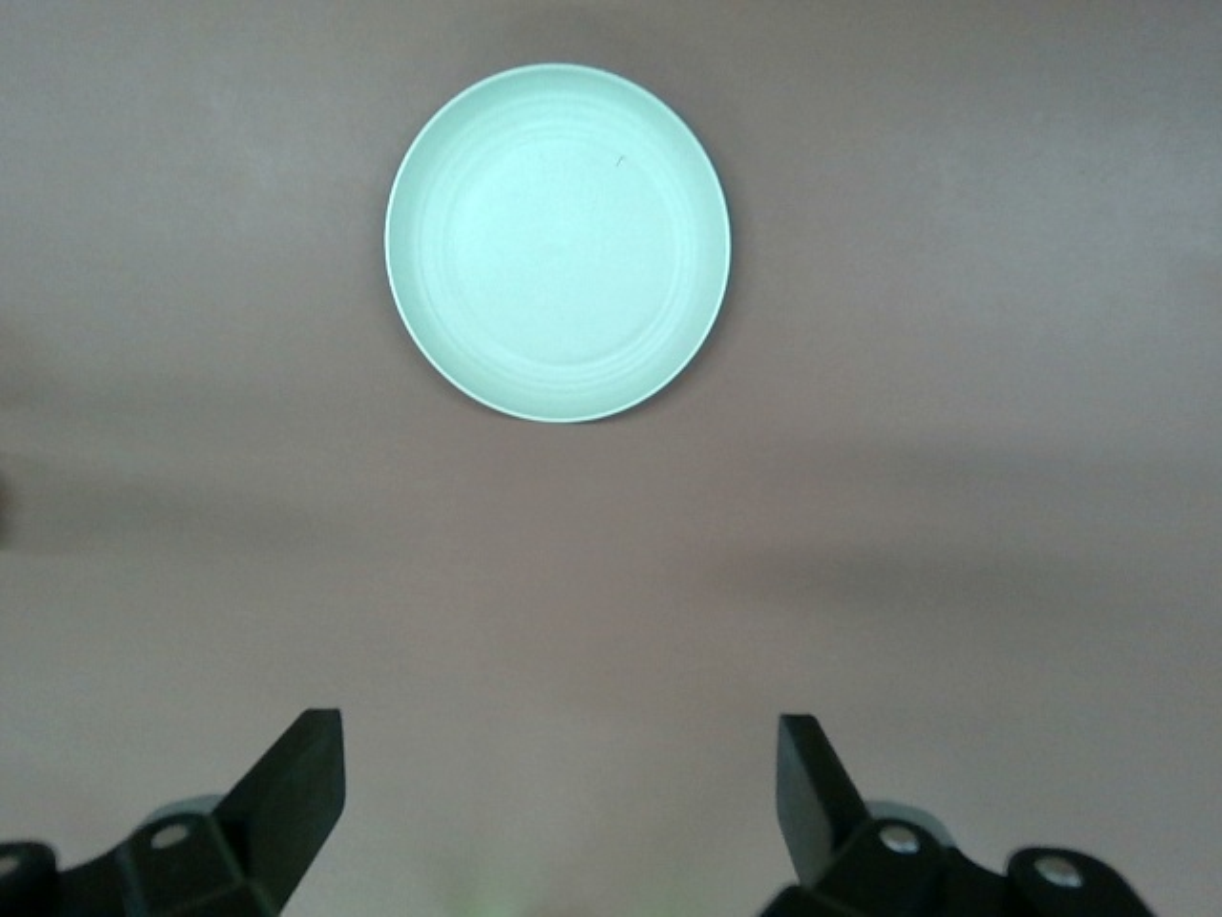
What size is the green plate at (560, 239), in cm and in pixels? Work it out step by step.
Actual size: about 22.9 cm
Edge pixels: (557, 63), (557, 423)
Size in pixels = 423 - 63 = 360 px
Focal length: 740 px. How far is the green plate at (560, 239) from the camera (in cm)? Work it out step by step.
Depth = focal length * actual size / size in pixels = 740 * 22.9 / 360 = 47.1 cm
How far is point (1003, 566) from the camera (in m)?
0.550
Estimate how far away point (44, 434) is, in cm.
54.9
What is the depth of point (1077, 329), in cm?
50.7
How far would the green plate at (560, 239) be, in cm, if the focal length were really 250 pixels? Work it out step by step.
Depth = focal length * actual size / size in pixels = 250 * 22.9 / 360 = 15.9 cm
